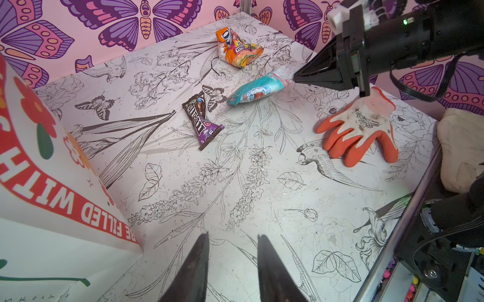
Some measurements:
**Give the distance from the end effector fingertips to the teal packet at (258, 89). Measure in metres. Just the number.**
0.28

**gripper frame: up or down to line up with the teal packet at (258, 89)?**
up

